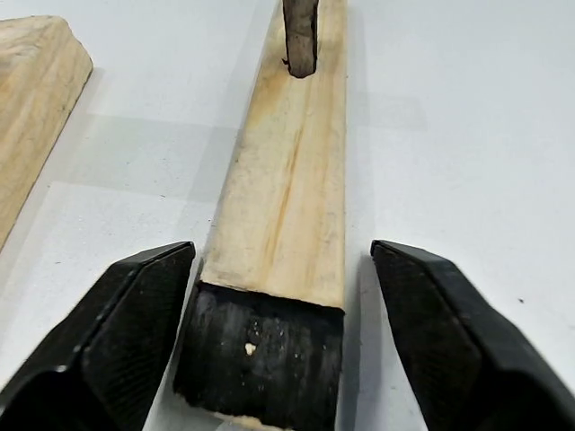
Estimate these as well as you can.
From where the picture was taken, the spot at <72, 69> is about 140 millimetres away.
The spot at <19, 155> has a depth from the camera of 113 millimetres.
Relative to the camera, the spot at <292, 22> sits at a depth of 102 millimetres.
A straight line from the spot at <340, 161> to the spot at <286, 393> would be 76 millimetres long.
Depth-wise, of the spot at <16, 314> and the spot at <286, 393>, the nearer is the spot at <286, 393>.
The actual distance between the spot at <19, 155> and the spot at <276, 173> is close to 110 millimetres.
Looking through the camera, the spot at <340, 161> is about 100 millimetres away.
